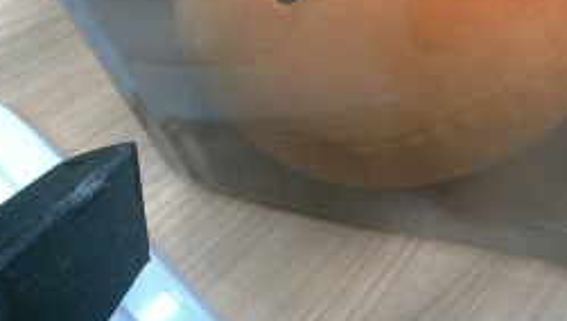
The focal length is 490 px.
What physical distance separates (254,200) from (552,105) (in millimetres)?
114

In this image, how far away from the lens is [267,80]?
0.10 m

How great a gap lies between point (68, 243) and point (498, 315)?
0.432ft

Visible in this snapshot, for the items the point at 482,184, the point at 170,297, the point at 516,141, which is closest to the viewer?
the point at 516,141

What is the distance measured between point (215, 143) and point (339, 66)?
70 mm

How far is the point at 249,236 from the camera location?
173 mm

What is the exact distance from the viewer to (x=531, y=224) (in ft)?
0.46

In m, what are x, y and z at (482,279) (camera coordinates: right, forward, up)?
(0.066, 0.158, -0.040)

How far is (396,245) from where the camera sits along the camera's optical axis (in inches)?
6.59

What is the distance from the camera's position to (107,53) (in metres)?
0.12

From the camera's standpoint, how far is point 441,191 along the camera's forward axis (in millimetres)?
139

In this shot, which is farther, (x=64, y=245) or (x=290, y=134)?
(x=290, y=134)

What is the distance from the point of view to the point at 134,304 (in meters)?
0.15

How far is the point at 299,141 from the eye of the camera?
139 millimetres

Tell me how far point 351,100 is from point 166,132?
6.6 centimetres

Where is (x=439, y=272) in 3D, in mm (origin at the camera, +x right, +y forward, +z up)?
(52, 161, -38)

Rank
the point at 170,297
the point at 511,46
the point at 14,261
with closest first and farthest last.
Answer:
the point at 14,261 → the point at 511,46 → the point at 170,297

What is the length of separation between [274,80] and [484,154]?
0.186 feet

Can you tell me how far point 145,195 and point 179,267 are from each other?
3.2 cm

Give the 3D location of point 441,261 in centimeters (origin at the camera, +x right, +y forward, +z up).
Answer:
(5.4, 16.3, -3.4)

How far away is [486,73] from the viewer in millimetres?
94

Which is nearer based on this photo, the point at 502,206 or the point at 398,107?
the point at 398,107

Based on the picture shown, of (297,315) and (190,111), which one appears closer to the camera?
(190,111)
